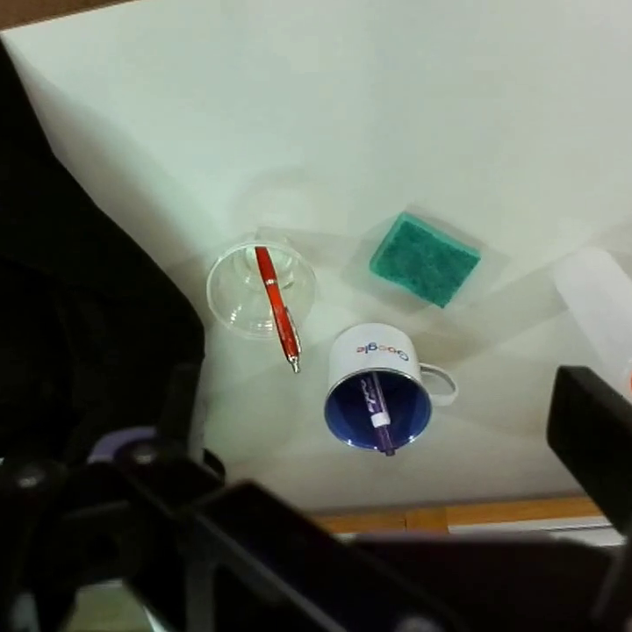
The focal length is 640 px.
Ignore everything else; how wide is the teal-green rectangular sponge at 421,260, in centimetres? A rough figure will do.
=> 6 cm
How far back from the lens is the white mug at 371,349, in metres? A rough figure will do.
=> 0.59 m
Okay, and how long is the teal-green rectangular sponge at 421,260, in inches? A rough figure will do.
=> 3 in
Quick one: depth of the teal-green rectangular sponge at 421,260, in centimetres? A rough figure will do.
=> 58 cm
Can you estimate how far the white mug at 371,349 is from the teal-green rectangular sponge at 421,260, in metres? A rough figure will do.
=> 0.09 m
